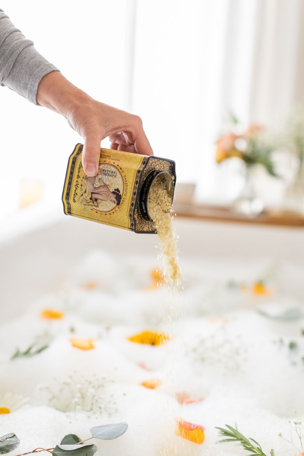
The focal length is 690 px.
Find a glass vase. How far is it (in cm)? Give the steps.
Location: (248, 196)
Edge pixels: (247, 163), (248, 217)
Size in the image = √((248 - 247)² + (217 - 163)²) = 54 px
Physical size ≈ 12.8 cm
Distance from the camera = focal length × physical size / size in the image = 690 × 12.8 / 54 = 163.6 cm
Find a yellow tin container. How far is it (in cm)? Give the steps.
Location: (115, 188)
Edge pixels: (62, 193), (174, 183)
Size in the image = √((174 - 62)² + (193 - 183)²) = 112 px
Physical size ≈ 14.1 cm
Distance from the camera = focal length × physical size / size in the image = 690 × 14.1 / 112 = 86.9 cm
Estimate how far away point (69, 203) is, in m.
0.90
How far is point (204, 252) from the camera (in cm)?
153.1
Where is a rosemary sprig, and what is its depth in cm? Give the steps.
Location: (29, 351)
Edge pixels: (10, 358), (48, 345)
Size in the image = √((48 - 10)² + (358 - 345)²) = 40 px
Physical size ≈ 6.1 cm
Distance from the camera = focal length × physical size / size in the image = 690 × 6.1 / 40 = 105.2 cm
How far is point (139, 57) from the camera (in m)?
2.06
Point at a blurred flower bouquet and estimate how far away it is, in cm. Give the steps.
Location: (251, 157)
Edge pixels: (234, 117), (252, 216)
Size in the image = √((252 - 234)² + (216 - 117)²) = 101 px
Physical size ≈ 23.8 cm
Distance from the camera = focal length × physical size / size in the image = 690 × 23.8 / 101 = 162.6 cm
